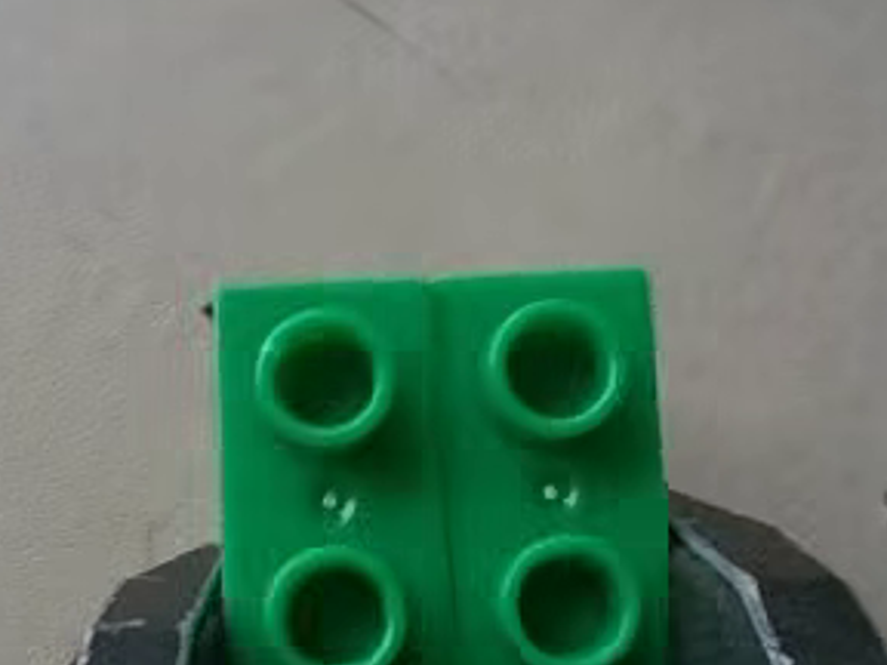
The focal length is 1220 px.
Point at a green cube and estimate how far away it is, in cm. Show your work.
Pixel: (441, 481)
Edges: (226, 509), (663, 491)
Size in the image = √((663 − 226)² + (509 − 491)²) = 437 px
True size ≈ 3.3 cm
Depth = focal length × true size ÷ size in the image = 1220 × 3.3 ÷ 437 = 9.2 cm
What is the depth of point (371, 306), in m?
0.096
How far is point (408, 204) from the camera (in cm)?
11.0
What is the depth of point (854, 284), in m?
0.115
